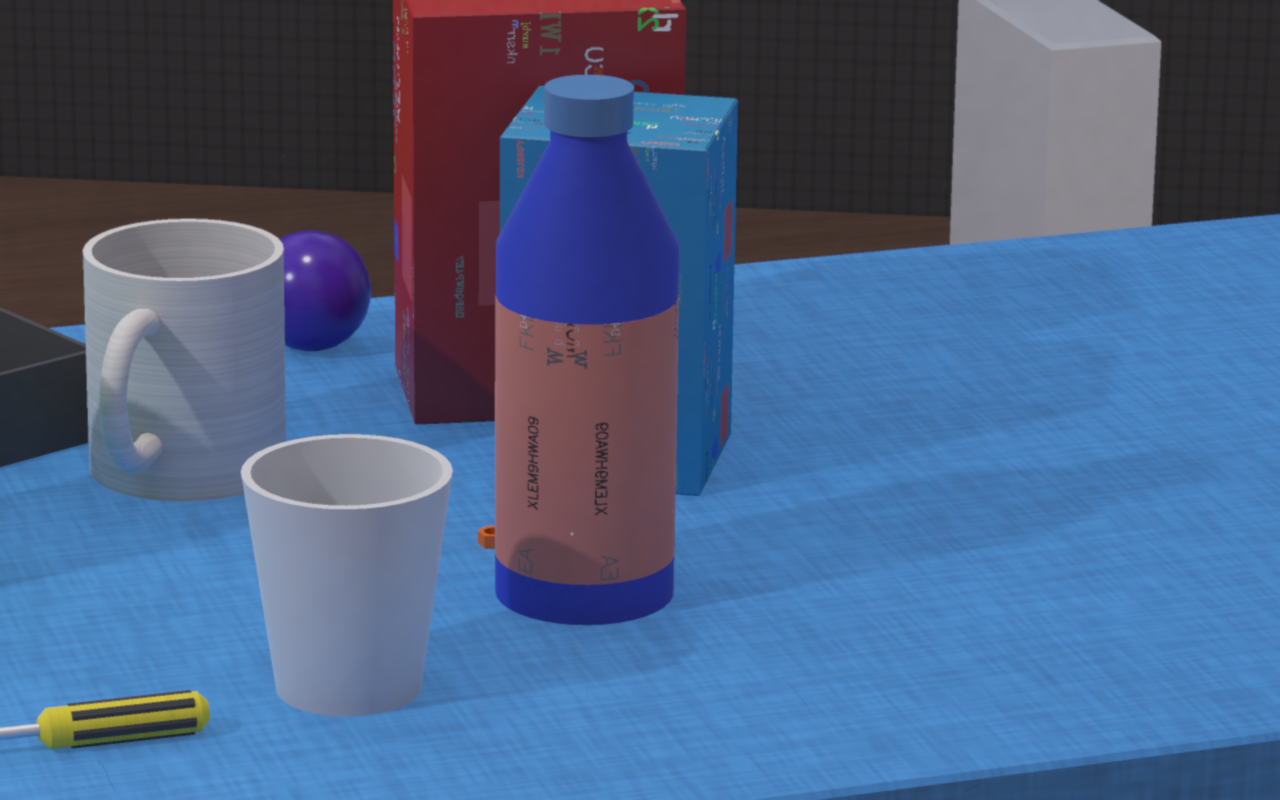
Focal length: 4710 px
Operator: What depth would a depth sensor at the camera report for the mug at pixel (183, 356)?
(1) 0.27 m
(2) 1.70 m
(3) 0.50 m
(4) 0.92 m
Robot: (2) 1.70 m
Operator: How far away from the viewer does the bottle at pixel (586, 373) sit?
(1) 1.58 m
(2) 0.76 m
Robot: (1) 1.58 m
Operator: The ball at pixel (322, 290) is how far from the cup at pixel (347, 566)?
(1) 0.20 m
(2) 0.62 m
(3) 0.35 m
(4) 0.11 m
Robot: (3) 0.35 m
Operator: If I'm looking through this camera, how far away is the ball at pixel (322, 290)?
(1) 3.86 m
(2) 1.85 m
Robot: (2) 1.85 m
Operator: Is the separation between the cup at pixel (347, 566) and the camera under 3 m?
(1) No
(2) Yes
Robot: (2) Yes
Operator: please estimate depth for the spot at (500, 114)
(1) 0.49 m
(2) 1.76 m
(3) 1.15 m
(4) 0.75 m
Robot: (2) 1.76 m
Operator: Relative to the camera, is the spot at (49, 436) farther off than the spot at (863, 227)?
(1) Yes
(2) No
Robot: (2) No
